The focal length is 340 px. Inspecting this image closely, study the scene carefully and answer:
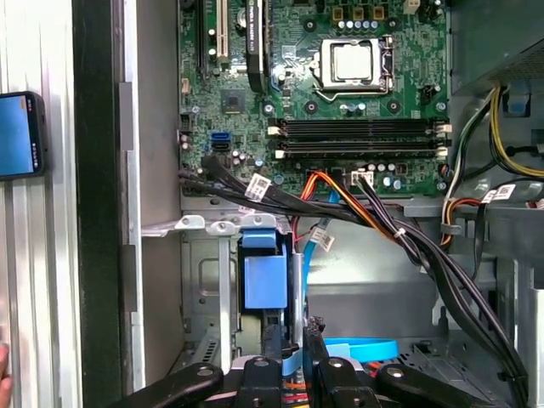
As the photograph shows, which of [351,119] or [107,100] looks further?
[351,119]

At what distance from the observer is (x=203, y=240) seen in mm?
324

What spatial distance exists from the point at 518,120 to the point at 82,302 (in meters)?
0.381

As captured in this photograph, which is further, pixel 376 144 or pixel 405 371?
pixel 376 144

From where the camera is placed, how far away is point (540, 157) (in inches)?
12.31

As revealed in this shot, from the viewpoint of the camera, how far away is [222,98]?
0.305m

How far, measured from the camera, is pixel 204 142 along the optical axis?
305mm

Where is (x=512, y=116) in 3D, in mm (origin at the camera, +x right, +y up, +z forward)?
(228, 88, 315)

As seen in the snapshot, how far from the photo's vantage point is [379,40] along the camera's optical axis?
0.302m

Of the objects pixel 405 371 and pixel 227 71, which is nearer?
pixel 405 371

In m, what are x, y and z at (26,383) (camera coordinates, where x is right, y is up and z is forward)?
(-0.243, -0.174, 0.332)

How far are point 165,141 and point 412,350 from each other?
290 mm

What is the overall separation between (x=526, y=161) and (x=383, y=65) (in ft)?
0.537

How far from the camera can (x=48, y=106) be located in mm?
323

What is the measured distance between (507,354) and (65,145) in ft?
1.284

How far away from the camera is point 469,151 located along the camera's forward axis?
12.30 inches

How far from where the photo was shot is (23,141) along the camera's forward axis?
1.020 ft

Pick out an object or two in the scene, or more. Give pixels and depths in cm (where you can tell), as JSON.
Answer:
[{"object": "blue flat cable", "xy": [361, 348]}, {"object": "phone", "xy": [17, 136], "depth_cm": 31.1}]
